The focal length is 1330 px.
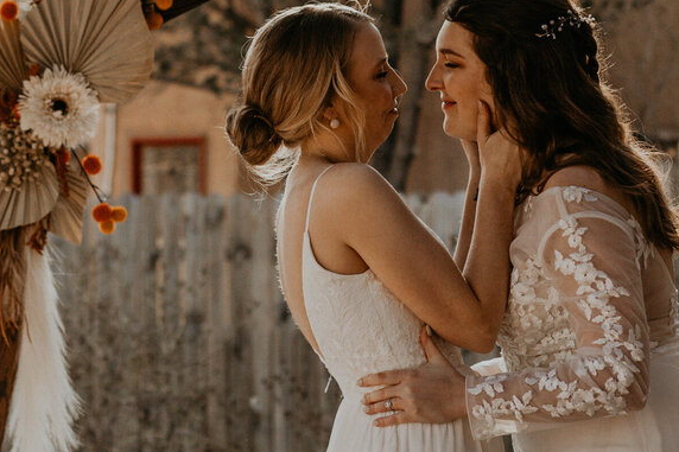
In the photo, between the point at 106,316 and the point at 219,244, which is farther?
the point at 219,244

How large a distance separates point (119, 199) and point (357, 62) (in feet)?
14.6

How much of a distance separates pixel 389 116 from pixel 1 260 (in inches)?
33.8

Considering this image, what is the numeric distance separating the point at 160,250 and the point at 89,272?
3.08 feet

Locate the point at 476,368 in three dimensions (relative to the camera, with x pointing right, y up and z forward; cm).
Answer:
(29, -30, 283)

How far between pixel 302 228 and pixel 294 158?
402 mm

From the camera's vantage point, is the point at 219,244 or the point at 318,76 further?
the point at 219,244

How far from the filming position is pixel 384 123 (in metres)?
2.73

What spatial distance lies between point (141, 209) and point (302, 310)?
13.4 feet

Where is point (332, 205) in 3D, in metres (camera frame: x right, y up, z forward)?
(-0.01, 0.04, 2.55)

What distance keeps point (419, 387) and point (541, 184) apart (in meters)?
0.47

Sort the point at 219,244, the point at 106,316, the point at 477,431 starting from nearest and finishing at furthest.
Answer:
the point at 477,431, the point at 106,316, the point at 219,244

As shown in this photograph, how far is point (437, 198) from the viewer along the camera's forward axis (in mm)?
6887

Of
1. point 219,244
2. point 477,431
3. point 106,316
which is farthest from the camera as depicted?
point 219,244

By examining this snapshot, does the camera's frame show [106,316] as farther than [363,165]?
Yes

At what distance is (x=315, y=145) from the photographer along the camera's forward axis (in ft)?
8.83

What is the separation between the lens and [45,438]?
9.33ft

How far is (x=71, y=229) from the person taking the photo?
9.25 ft

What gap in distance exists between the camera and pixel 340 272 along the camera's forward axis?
8.58 ft

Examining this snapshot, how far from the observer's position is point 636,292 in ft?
8.13

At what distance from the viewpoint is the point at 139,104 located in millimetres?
11939

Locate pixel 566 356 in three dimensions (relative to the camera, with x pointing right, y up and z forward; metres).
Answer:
(0.44, -0.25, 2.54)

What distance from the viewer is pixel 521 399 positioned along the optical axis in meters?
2.45
